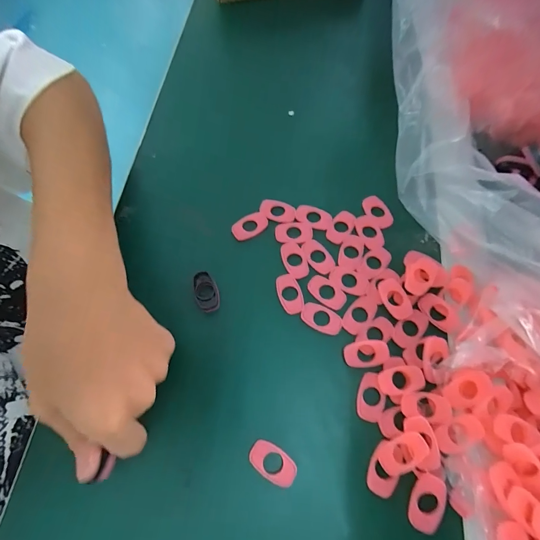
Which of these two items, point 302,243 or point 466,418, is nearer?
point 466,418

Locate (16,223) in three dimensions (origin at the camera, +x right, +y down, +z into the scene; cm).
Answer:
(-24.5, -4.5, 30.3)

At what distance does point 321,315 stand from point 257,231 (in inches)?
3.64

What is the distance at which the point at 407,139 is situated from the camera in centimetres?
27.5

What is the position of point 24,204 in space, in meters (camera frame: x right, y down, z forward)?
(-0.239, -0.064, 0.306)

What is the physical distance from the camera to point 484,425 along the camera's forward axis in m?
0.214

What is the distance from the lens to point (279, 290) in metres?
0.257

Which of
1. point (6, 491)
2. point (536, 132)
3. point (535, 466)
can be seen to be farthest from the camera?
point (536, 132)

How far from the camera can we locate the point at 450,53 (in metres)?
0.265

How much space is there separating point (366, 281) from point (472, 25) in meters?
0.243

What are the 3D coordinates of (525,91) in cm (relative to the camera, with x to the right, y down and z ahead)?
(23.3, -16.2, 28.6)

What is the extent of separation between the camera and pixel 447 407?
0.713 ft

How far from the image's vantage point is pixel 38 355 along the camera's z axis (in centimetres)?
16.9

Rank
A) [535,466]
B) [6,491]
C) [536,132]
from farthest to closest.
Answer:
[536,132] → [6,491] → [535,466]

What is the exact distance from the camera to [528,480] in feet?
0.667

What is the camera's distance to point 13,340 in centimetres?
29.8

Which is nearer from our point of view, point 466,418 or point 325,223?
point 466,418

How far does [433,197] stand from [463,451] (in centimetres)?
19.3

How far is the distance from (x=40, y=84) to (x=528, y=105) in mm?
411

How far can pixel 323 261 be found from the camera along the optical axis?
26.5 centimetres

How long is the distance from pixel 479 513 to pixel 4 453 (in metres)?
0.335

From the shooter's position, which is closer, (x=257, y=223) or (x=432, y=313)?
(x=432, y=313)

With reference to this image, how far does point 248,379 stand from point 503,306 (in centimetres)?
20.7
